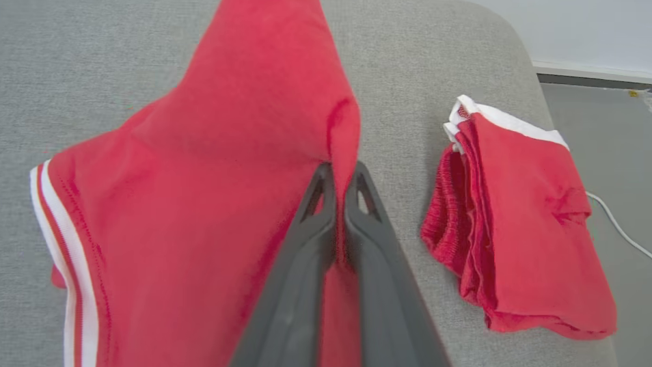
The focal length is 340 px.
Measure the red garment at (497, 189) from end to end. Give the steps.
True size ≈ 16.2 cm
Edges: (476, 103), (532, 327)
Apparent size = √((532 - 476)² + (327 - 103)²) = 231 px
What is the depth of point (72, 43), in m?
0.265
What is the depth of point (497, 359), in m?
0.244
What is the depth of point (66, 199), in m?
0.187
